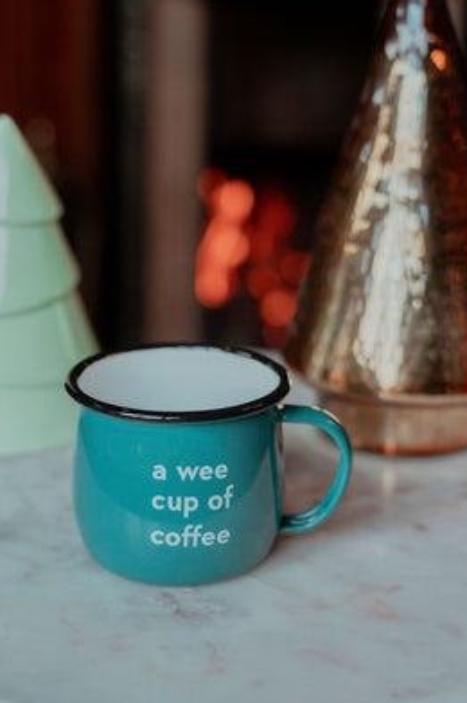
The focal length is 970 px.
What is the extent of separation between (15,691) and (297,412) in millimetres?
194

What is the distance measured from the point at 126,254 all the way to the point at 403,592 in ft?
4.95

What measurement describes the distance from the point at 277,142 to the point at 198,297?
426 mm

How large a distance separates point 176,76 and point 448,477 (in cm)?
150

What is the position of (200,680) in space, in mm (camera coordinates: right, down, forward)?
(-14, 139, 420)

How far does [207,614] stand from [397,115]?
13.0 inches

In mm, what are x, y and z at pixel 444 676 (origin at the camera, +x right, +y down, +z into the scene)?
(90, 139, 430)

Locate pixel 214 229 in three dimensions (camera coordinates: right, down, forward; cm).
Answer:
(-4, -28, 219)

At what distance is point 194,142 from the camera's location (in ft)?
6.70

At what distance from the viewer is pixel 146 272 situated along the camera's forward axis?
200cm

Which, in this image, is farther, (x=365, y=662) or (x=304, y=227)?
(x=304, y=227)

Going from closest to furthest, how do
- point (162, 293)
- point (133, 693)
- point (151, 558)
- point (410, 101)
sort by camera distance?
1. point (133, 693)
2. point (151, 558)
3. point (410, 101)
4. point (162, 293)

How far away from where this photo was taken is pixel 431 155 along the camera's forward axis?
0.61 m

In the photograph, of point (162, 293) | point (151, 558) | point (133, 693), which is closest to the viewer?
point (133, 693)

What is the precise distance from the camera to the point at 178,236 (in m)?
2.06

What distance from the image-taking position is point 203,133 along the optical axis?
6.77 ft

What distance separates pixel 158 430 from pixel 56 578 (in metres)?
0.10

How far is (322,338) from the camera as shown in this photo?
24.8 inches

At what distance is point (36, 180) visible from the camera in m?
0.66

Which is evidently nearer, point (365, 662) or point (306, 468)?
point (365, 662)

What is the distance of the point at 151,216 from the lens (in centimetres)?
198

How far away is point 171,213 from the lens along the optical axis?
6.64 feet

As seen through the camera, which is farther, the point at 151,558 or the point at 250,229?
the point at 250,229
